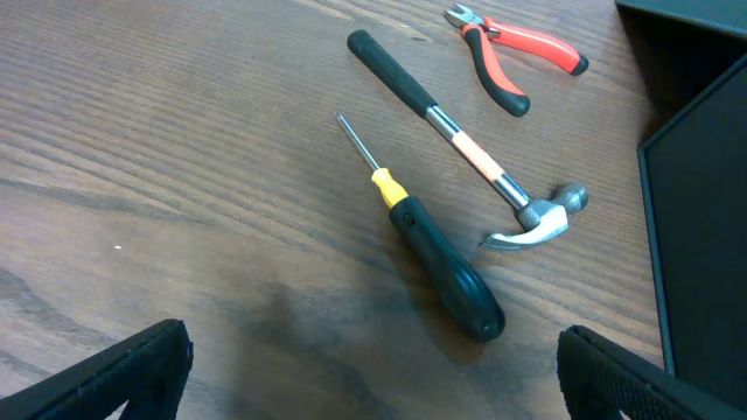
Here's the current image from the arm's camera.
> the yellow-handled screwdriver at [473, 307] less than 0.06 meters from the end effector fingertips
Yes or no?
No
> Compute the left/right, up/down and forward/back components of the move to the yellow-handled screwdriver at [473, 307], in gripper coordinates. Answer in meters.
Right 0.043 meters, down 0.039 meters and forward 0.061 meters
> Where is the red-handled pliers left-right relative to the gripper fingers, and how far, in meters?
Right 0.075 meters
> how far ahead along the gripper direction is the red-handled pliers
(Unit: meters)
0.227 meters
